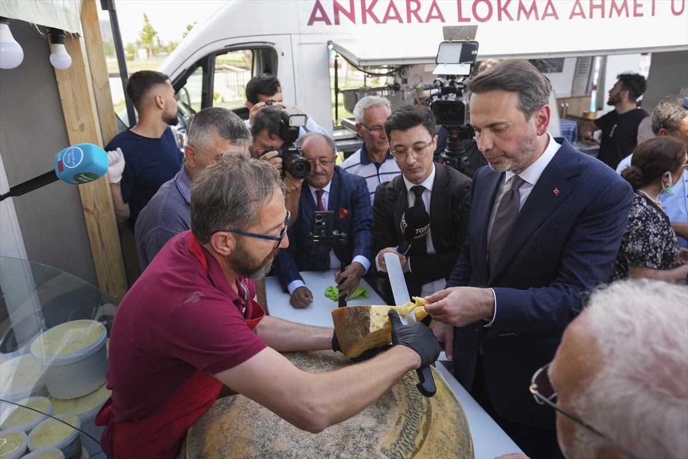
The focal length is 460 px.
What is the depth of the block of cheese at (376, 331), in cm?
166.6
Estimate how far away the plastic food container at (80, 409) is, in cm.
210.4
